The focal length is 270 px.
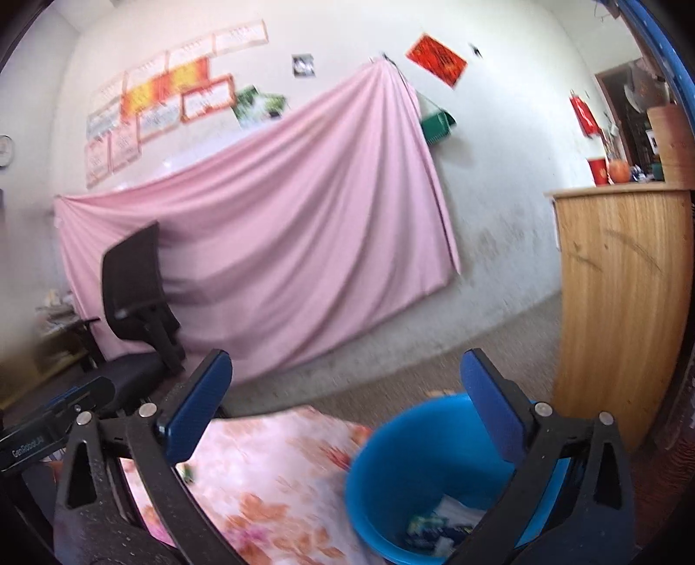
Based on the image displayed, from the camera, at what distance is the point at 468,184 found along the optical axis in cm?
118.4

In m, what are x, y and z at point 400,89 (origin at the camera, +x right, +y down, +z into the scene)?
(0.271, -0.883, 1.010)

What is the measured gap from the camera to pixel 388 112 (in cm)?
102.0

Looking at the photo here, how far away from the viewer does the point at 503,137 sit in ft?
3.915

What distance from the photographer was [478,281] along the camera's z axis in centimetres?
125.4

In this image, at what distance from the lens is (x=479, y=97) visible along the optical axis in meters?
1.143

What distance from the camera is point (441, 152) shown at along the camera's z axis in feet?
3.747

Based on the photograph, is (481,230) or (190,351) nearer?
(190,351)

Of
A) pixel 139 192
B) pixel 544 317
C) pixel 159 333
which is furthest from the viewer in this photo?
pixel 544 317

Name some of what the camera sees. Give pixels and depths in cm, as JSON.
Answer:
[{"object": "blue bucket", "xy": [391, 470], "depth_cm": 29.5}]

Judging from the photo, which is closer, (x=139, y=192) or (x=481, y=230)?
(x=139, y=192)

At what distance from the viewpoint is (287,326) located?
3.478 ft

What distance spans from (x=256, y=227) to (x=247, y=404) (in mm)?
834

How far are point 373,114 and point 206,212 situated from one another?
2.721 feet

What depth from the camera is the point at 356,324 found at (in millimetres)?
1100

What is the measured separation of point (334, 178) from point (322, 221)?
0.605 ft

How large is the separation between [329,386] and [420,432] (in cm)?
92.4

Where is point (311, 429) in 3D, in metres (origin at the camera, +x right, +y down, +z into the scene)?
(-0.045, 0.217, 0.335)
